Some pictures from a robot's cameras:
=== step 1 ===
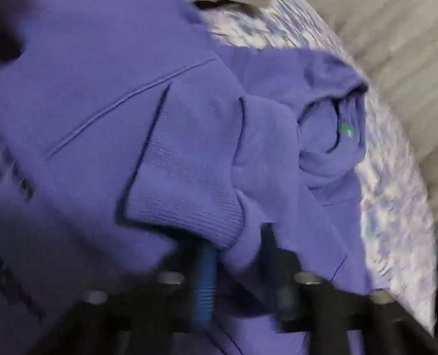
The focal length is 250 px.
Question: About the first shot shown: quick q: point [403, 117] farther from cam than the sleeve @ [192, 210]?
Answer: Yes.

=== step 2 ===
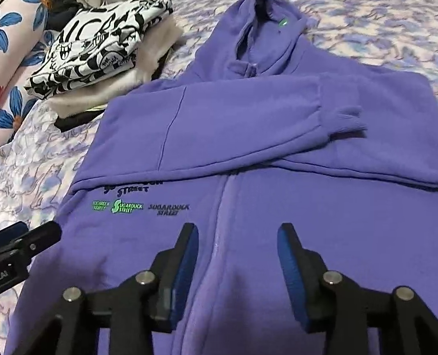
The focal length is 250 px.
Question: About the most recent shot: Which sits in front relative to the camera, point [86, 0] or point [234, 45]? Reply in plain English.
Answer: Point [234, 45] is closest.

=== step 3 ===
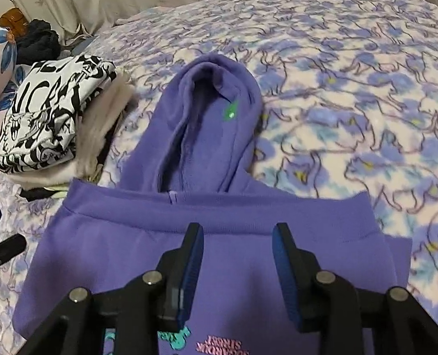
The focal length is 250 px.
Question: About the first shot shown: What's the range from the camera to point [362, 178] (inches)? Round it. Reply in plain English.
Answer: Estimated at 15 inches.

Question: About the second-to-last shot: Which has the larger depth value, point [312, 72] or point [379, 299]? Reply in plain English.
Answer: Point [312, 72] sits farther back.

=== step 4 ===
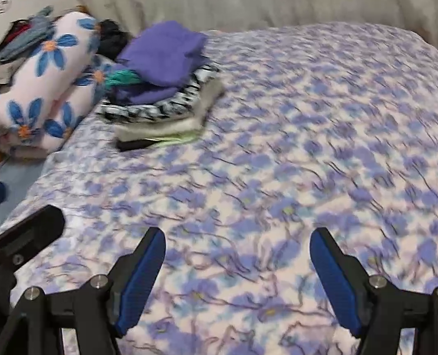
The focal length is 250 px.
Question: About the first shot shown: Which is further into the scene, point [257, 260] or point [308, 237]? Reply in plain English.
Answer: I think point [308, 237].

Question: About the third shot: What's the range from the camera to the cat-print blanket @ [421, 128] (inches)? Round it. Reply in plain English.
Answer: Roughly 11 inches from the viewpoint.

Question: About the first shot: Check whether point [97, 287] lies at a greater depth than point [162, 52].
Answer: No.

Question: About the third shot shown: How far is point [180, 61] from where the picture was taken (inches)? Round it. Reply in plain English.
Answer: The depth is 21 inches.

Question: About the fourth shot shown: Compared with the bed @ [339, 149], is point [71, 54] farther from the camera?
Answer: Yes.

